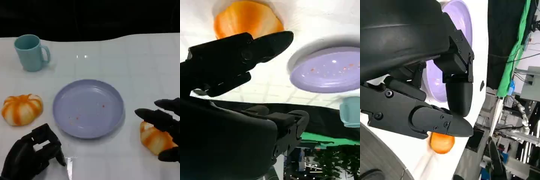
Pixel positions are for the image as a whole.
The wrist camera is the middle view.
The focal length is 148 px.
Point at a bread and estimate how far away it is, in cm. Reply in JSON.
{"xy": [247, 19], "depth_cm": 19.2}
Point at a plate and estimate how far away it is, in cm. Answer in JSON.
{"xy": [336, 70], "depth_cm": 32.8}
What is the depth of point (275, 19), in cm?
20.3
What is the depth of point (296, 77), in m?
0.338
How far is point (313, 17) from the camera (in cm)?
20.3
